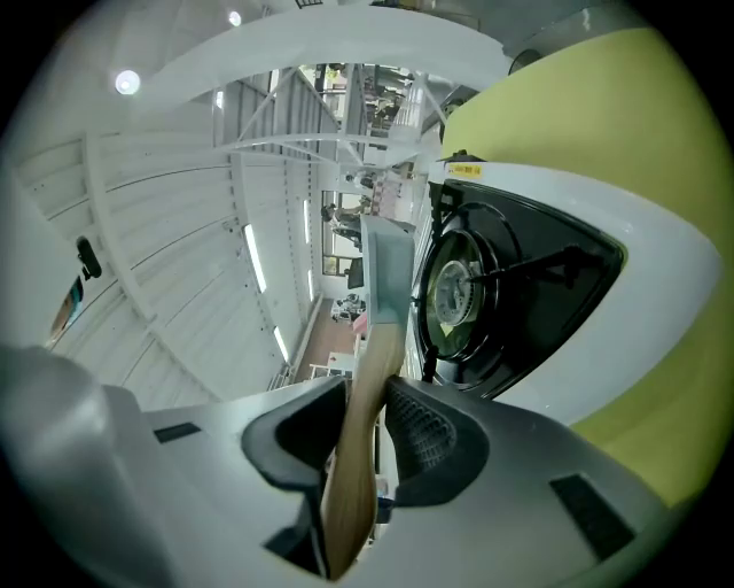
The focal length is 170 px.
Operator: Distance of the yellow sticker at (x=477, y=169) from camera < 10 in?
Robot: Yes
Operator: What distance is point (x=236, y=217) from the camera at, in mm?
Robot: 2207 mm
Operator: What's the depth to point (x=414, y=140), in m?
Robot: 0.759 m
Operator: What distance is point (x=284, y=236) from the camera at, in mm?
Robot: 3957 mm
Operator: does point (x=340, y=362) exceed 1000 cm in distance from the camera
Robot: No
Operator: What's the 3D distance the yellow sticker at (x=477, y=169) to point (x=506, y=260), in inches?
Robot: 3.6 in
